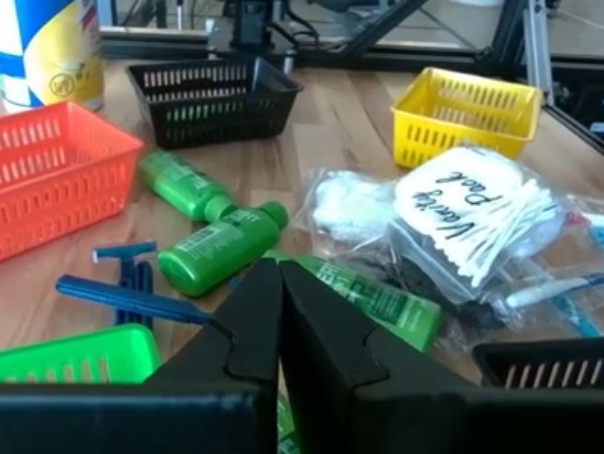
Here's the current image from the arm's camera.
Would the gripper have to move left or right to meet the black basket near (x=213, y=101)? left
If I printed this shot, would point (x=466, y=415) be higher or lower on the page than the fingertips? lower
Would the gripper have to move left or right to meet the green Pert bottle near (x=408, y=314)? right
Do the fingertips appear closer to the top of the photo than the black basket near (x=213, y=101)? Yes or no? no
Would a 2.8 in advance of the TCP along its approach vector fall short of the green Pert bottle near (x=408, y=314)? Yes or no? yes
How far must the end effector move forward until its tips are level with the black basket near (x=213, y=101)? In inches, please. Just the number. 14.4
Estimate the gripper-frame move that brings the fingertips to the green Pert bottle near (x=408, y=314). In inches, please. right by 3.3, down by 3.5 and forward by 5.1
